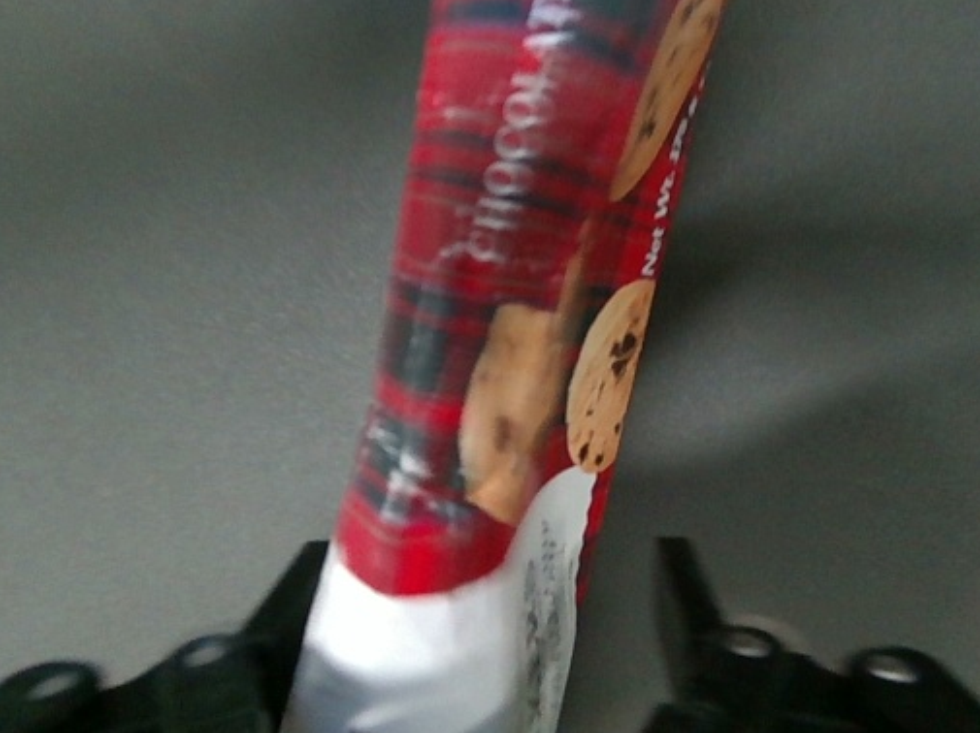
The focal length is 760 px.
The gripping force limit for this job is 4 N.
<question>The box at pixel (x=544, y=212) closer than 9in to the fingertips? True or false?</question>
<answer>true</answer>
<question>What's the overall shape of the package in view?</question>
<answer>Long and narrow</answer>
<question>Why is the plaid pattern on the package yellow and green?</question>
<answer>It isn't; the plaid is mostly red with dark bands.</answer>
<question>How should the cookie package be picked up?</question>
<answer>Grip it gently around the sides so the contents don't get crushed.</answer>
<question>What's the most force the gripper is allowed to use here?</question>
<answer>4 N</answer>
